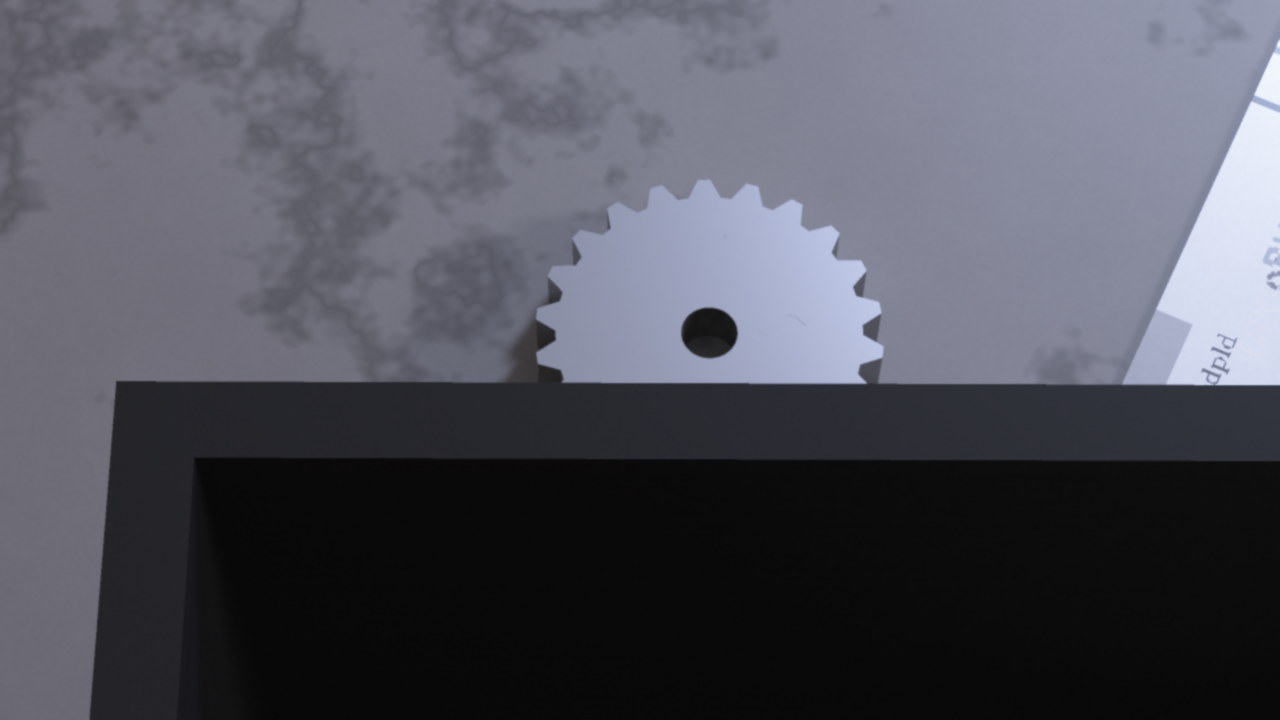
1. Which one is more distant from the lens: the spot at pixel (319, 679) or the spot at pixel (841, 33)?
the spot at pixel (841, 33)
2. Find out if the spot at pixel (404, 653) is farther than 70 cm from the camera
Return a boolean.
false
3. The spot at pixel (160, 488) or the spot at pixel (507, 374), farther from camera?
the spot at pixel (507, 374)
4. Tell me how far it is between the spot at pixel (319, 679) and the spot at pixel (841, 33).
15.4 cm
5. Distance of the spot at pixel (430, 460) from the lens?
34.6 cm
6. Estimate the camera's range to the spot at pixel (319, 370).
48.2 cm
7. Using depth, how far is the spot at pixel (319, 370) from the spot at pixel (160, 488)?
13.9 cm
